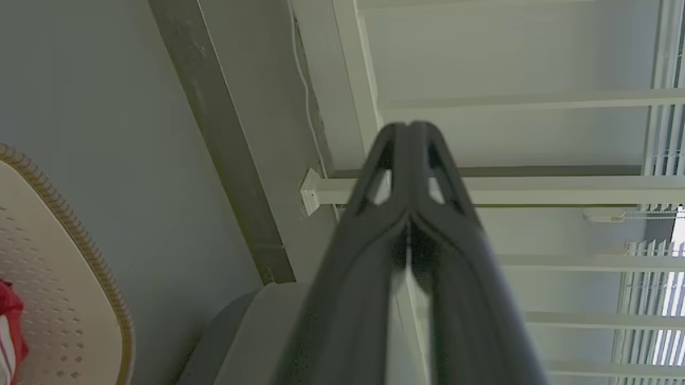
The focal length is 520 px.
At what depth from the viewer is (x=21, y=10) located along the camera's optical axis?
0.530 metres

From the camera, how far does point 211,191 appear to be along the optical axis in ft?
2.894

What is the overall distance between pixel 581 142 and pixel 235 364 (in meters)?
0.787

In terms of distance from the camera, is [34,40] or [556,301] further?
[556,301]

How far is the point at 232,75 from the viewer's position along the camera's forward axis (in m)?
0.786

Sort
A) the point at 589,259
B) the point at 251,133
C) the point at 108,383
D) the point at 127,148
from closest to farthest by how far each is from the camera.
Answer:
the point at 108,383
the point at 127,148
the point at 251,133
the point at 589,259

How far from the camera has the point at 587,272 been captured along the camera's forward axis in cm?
115.4

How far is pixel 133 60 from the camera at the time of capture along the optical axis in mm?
689

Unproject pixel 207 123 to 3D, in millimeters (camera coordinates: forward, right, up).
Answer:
(831, -212, 111)

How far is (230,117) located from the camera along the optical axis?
81.6 centimetres

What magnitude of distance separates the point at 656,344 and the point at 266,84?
1.090 meters

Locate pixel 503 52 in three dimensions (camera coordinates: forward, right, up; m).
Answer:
(0.984, 0.322, 0.278)

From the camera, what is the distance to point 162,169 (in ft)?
2.487

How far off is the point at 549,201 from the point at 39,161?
2.670ft

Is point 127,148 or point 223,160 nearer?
point 127,148

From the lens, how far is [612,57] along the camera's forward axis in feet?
3.071

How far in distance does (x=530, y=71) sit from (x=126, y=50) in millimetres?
737
